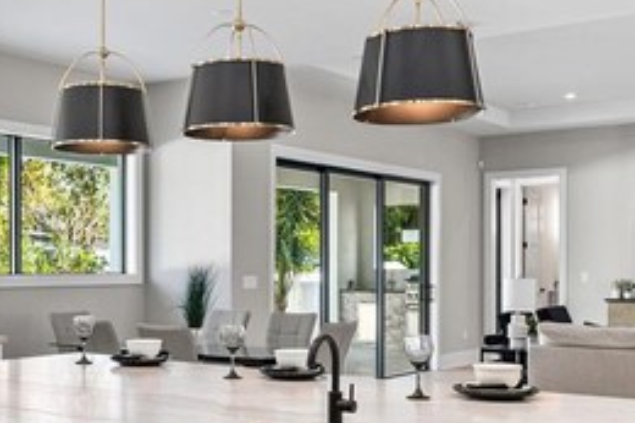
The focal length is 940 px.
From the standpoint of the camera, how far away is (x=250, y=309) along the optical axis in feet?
25.7

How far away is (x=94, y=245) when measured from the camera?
7.49 meters

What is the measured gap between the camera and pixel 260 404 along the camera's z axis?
270 centimetres

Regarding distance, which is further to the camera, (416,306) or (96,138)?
(416,306)

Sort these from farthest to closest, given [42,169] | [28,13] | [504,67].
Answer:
[504,67]
[42,169]
[28,13]

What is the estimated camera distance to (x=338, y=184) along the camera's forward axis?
366 inches

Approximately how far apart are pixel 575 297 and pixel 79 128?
360 inches

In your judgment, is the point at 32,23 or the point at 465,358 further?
the point at 465,358

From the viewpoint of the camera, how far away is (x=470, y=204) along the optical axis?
462 inches

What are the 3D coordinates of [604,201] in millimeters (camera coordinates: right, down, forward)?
(3181, -87, 11347)

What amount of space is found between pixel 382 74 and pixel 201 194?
5.28 meters

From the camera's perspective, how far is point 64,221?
7.23 m

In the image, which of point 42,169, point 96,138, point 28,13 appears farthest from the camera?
point 42,169

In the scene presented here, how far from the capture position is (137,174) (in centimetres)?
792

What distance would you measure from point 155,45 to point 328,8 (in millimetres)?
1431

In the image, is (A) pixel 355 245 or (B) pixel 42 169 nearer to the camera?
(B) pixel 42 169

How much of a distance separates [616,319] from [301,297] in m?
3.79

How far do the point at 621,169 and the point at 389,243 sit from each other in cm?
292

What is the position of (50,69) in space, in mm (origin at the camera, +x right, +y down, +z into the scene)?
(-2093, -1114, 7238)

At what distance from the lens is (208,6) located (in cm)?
599

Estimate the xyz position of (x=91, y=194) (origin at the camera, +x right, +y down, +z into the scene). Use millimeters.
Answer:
(-1839, -144, 7520)

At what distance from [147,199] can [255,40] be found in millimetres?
1915

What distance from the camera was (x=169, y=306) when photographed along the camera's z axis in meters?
7.75
